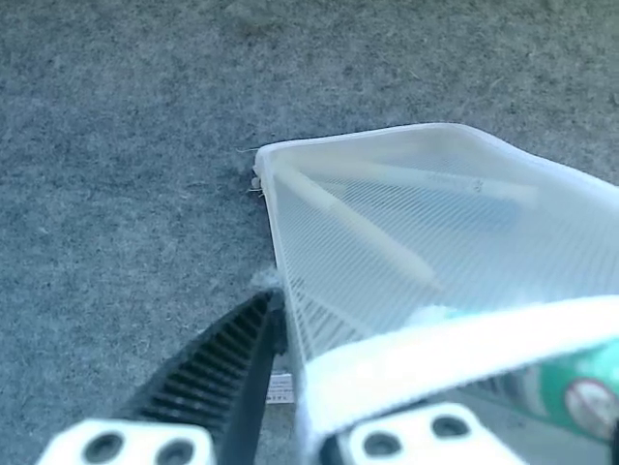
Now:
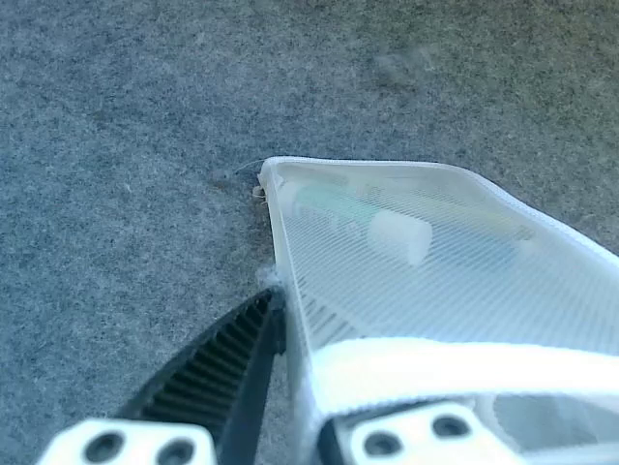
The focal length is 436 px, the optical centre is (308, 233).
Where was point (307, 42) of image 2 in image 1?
[159, 22]
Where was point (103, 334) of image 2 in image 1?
[73, 371]
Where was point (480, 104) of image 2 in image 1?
[350, 14]
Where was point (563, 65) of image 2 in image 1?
out of view
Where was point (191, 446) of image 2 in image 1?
on the gripper
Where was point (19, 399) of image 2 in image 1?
[24, 454]
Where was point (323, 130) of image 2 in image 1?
[206, 102]
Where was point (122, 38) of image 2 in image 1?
out of view
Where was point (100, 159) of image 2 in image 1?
[9, 214]
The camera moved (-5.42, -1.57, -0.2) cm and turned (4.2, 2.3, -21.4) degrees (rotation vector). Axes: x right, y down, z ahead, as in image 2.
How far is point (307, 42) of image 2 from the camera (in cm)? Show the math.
Same point in image 1: (159, 22)
Lens distortion: small
With the camera's turn undone = (159, 22) rotated by (-4.2, -2.3, 21.4) degrees = (225, 16)
Disparity in x = 225 − 307 = -82 px
Pixels from centre = 225 − 308 = -83 px
Depth = (focal length × move right − pixels from centre × move ahead) / disparity = (436 × (-5.42) − (-83) × (-0.2)) / (-82) = (-2363.12 − 16.6) / (-82) = -2379.72 / (-82) = 29.0 cm
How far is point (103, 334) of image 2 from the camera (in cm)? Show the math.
Same point in image 1: (73, 371)
Lens distortion: small
With the camera's turn undone = (73, 371) rotated by (-4.2, -2.3, 21.4) degrees = (3, 306)
Disparity in x = 3 − 103 = -100 px
Pixels from centre = 3 − 308 = -305 px
Depth = (focal length × move right − pixels from centre × move ahead) / disparity = (436 × (-5.42) − (-305) × (-0.2)) / (-100) = (-2363.12 − 61) / (-100) = -2424.12 / (-100) = 24.2 cm
